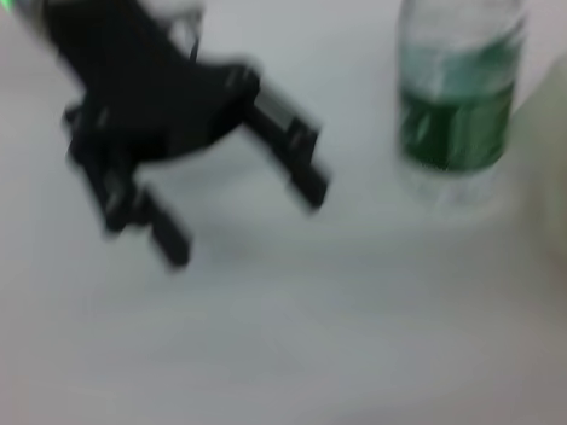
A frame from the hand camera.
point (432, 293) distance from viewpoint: 374 mm.
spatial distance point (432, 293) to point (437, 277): 11 mm.
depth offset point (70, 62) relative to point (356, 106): -147 mm.
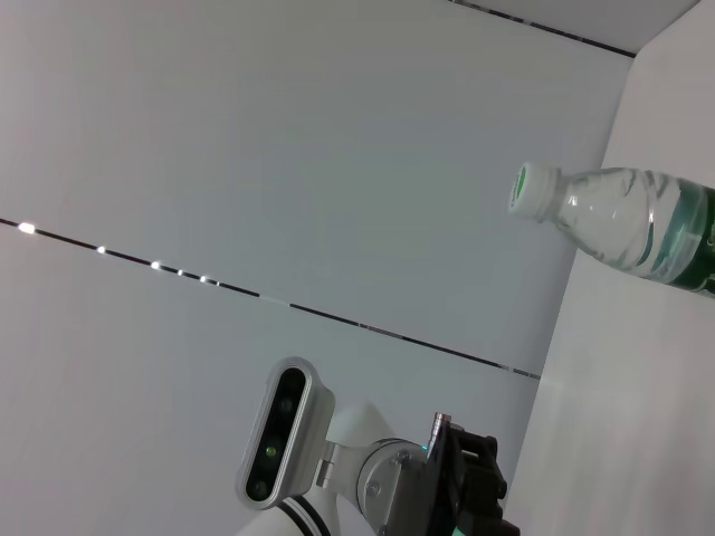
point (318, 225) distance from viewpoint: 813 mm.
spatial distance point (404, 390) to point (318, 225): 226 mm.
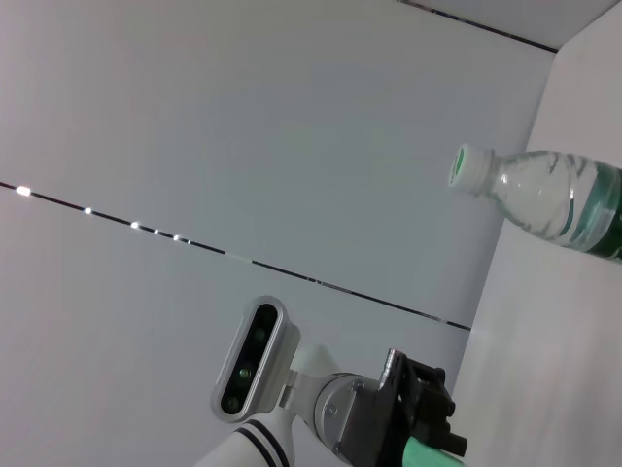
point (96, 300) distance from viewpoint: 812 mm.
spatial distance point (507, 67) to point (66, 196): 628 mm.
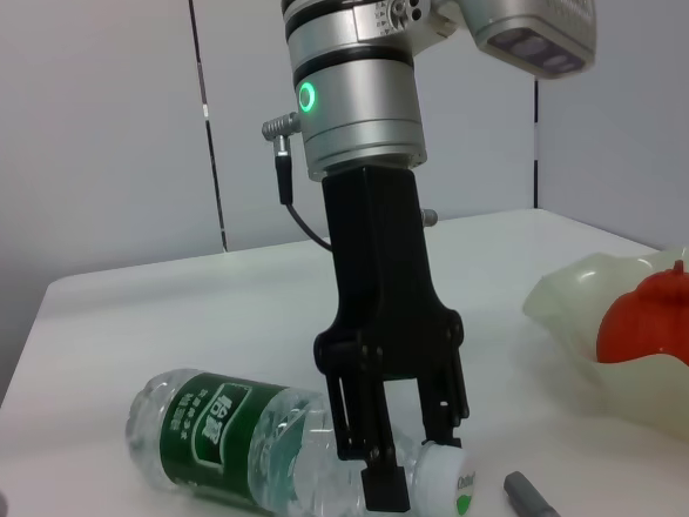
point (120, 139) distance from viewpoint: 799 mm.
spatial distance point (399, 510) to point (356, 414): 46 mm.
